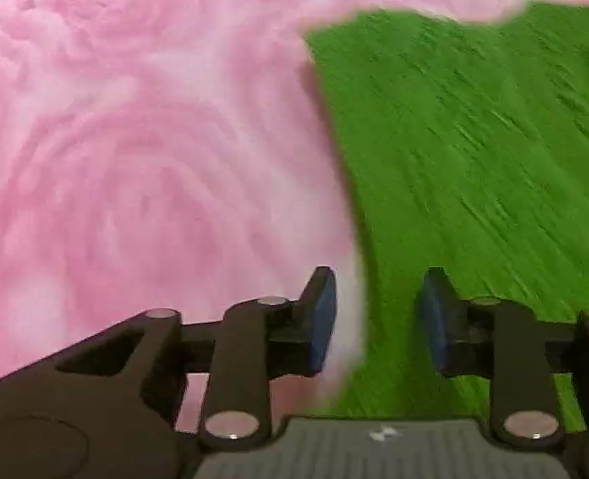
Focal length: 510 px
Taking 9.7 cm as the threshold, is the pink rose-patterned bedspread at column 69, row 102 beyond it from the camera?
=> Yes
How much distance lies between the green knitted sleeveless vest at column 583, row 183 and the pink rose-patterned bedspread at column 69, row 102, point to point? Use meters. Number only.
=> 0.208
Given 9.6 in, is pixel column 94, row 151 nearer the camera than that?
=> Yes
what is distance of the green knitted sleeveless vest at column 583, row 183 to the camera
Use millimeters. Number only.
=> 178
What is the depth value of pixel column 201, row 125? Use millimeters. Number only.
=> 192
